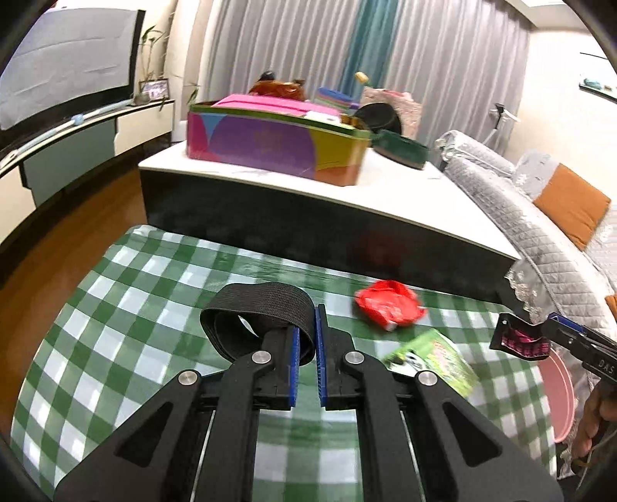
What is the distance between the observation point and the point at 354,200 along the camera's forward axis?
259 millimetres

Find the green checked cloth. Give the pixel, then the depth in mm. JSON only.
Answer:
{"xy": [154, 278], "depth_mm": 235}

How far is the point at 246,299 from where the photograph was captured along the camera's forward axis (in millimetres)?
106

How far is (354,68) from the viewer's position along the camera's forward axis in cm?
143.1

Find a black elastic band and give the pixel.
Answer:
[257,309]

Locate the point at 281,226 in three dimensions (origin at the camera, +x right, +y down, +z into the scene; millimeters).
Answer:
(-32, -30, 280)

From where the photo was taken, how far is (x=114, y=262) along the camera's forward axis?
0.234 metres

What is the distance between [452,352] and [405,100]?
0.740 metres

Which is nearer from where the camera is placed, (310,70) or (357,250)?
(357,250)

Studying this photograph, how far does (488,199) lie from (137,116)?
76.03 inches

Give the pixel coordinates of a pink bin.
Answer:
(555,390)

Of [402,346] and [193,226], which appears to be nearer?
[402,346]

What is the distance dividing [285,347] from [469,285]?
13.55 inches

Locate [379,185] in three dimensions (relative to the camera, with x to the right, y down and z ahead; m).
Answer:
(0.103, -0.097, 0.324)

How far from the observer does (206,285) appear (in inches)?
9.77

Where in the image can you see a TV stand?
(58, 147)

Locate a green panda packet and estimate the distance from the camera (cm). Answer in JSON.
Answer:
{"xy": [432, 361], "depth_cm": 21.7}

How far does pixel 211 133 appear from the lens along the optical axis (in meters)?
0.252

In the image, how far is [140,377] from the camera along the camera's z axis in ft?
0.485

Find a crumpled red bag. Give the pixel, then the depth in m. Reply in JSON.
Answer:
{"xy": [390, 305], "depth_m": 0.244}

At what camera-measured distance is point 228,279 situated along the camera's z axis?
26.3 centimetres

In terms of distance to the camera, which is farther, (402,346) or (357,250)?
(357,250)

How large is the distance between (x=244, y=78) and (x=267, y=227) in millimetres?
1990
